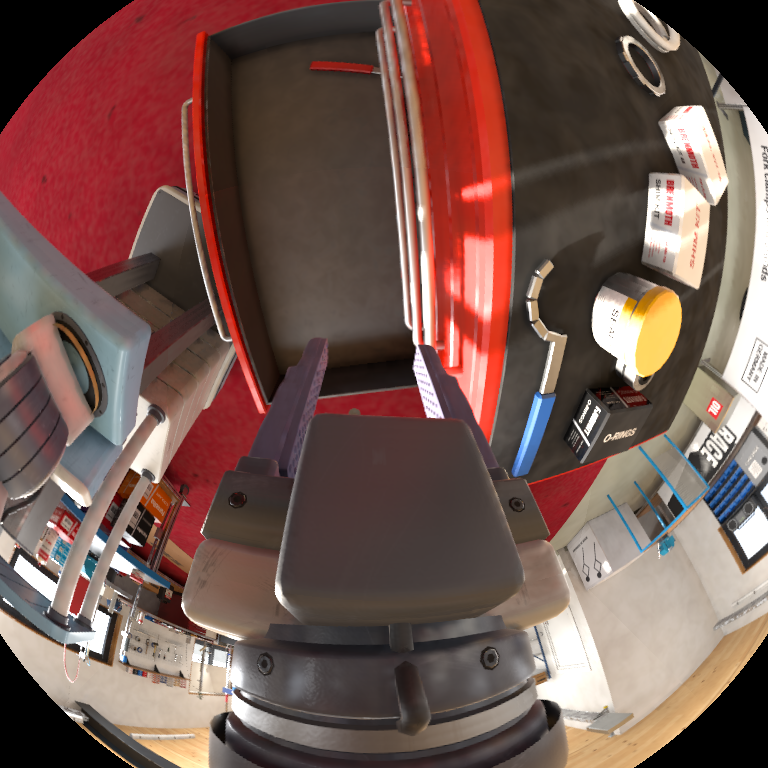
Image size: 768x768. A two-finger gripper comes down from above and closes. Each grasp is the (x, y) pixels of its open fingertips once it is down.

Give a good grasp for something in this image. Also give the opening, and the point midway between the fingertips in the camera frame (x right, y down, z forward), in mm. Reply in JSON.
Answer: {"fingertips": [[618, 364], [651, 277]], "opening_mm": 90, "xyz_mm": [229, -56, 172]}

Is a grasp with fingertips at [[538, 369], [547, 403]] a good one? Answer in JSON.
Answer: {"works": false, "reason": "too_narrow"}

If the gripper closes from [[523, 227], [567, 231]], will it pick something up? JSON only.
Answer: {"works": false, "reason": "misses"}

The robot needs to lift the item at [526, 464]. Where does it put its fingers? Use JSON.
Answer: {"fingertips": [[524, 392], [560, 382]]}

